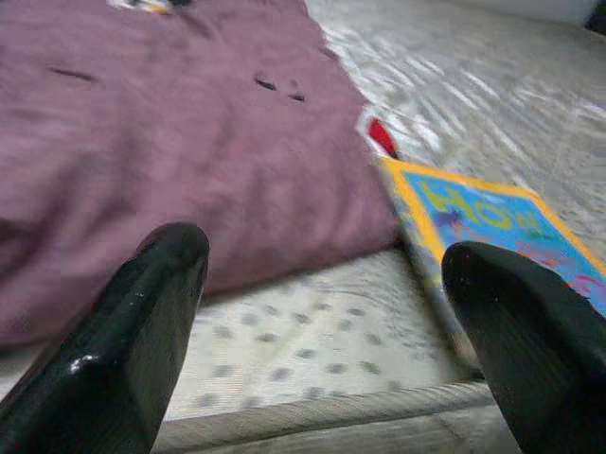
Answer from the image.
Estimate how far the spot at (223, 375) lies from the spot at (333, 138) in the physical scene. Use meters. 0.162 m
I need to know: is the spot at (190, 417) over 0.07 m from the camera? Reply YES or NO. YES
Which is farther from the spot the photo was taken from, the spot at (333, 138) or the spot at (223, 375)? the spot at (333, 138)
